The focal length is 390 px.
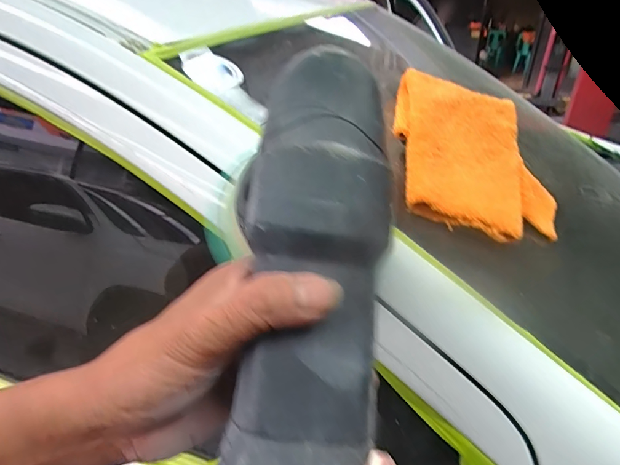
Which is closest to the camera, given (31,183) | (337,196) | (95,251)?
(337,196)

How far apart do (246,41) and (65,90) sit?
24.8 centimetres

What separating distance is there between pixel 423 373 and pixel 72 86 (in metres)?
0.526

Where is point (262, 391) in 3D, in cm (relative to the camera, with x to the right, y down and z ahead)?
(-1.9, 6.4, 15.7)

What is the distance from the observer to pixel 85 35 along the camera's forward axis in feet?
1.282

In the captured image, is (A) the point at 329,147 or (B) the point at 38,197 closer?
(A) the point at 329,147

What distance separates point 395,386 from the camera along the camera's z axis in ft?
1.157

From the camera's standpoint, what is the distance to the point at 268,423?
0.151 metres

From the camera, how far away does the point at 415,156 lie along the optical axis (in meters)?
0.405

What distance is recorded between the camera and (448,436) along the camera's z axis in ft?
1.170

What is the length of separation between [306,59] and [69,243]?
1.368 meters

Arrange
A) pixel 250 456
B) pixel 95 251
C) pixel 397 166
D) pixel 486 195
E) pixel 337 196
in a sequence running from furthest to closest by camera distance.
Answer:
pixel 95 251
pixel 397 166
pixel 486 195
pixel 337 196
pixel 250 456

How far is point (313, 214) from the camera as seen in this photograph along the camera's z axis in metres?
0.181

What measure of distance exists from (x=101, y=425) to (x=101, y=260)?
1394mm

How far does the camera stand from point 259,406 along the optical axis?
0.155m

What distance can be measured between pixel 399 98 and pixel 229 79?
0.212 meters

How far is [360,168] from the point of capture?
0.637ft

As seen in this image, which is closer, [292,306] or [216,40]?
[292,306]

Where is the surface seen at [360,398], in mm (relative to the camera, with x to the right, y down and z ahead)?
(21, 69, 162)

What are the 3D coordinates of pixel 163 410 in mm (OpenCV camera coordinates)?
(-62, 76, 165)

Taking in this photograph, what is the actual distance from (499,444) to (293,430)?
286mm

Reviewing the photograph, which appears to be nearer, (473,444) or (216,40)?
(473,444)

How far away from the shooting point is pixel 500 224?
0.383 metres
